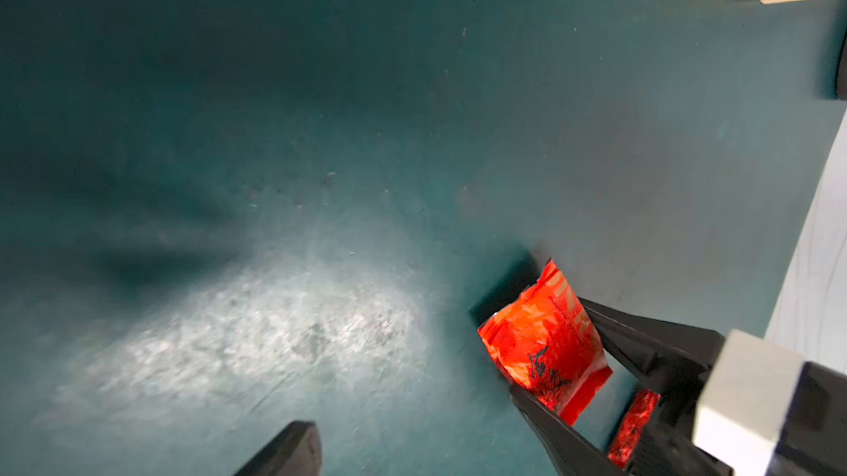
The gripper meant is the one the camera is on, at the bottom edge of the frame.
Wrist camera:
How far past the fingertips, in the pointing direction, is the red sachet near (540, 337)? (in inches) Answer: 3.4 inches from the fingertips.
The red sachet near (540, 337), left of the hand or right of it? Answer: Right.
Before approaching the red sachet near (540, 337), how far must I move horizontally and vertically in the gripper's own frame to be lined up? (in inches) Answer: Move 1.2 inches right and 1.8 inches down.
